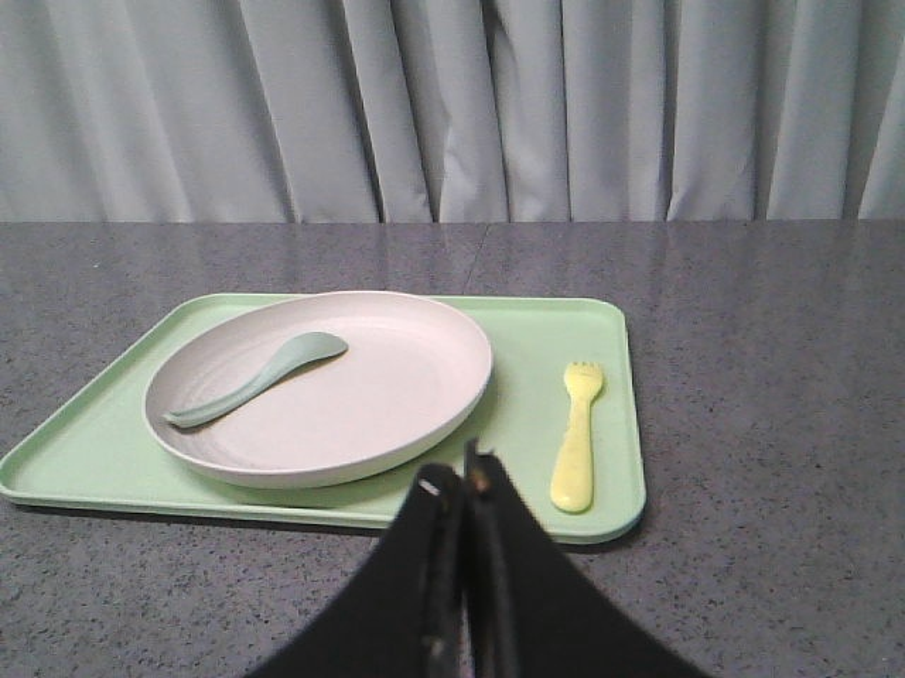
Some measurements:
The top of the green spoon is 2.0 cm above the table.
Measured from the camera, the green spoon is 50.9 cm away.
